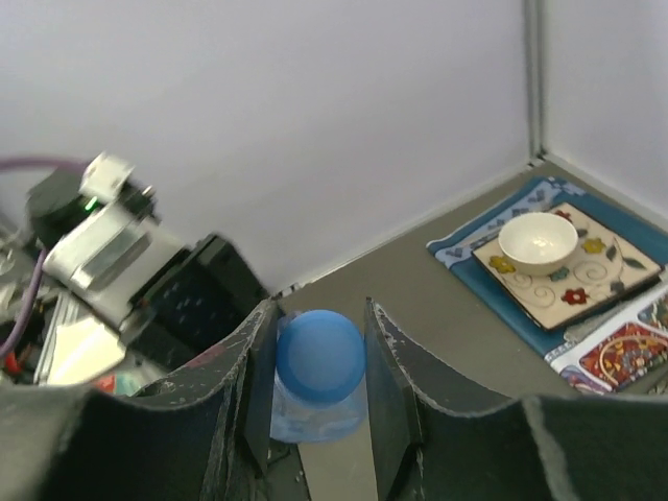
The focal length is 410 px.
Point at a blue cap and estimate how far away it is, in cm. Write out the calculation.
Position in the image: (320, 355)
Edge pixels: (321, 310), (321, 404)
Size in the image = 404 - 310 = 94 px
Real size ≈ 3.2 cm
Distance from the camera = focal length · real size / size in the image = 410 · 3.2 / 94 = 14.0 cm
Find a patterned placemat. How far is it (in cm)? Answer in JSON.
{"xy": [541, 193], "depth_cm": 82.2}
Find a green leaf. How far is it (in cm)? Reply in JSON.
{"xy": [634, 263], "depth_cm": 63.8}
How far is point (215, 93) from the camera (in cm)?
67.1
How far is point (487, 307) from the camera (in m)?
0.694
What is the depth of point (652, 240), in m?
0.666
